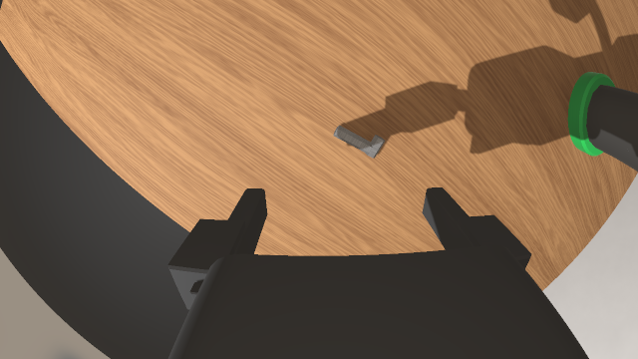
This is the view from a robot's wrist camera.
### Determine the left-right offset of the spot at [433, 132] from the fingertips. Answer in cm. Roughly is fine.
8 cm to the right, more or less.

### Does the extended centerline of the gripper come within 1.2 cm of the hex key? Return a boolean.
false

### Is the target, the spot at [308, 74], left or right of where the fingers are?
I'd say left.

